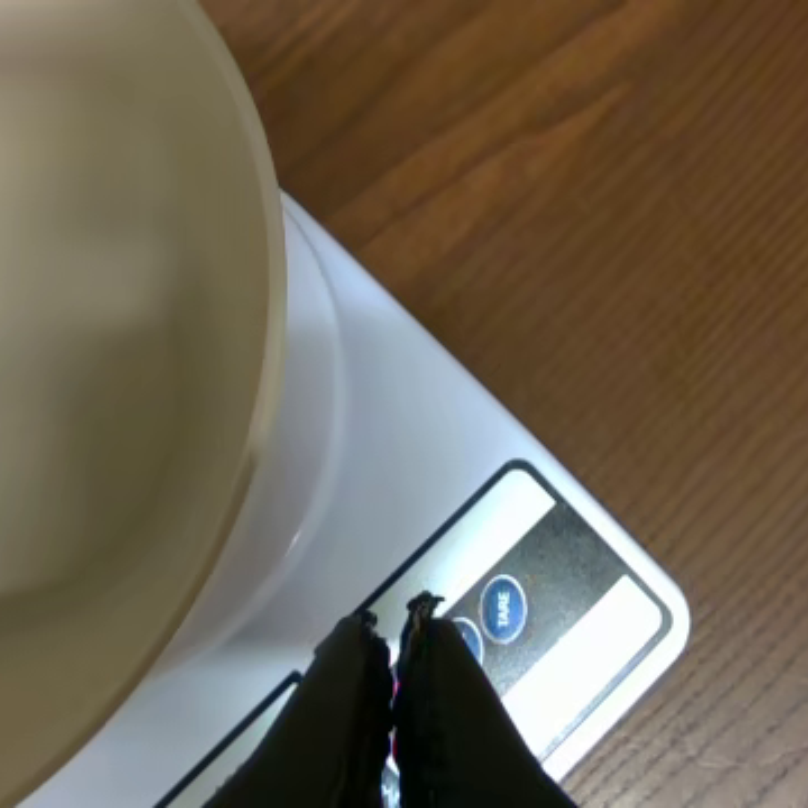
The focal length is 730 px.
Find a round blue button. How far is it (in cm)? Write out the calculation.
Pixel: (506, 598)
Edges: (503, 575), (503, 643)
Size in the image = 643 - 575 = 68 px
Real size ~ 1.6 cm
Depth = focal length * real size / size in the image = 730 * 1.6 / 68 = 17.2 cm
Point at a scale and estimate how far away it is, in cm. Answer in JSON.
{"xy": [409, 494], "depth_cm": 17.6}
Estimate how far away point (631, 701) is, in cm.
17.2
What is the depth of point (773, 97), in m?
0.214
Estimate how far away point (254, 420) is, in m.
0.104
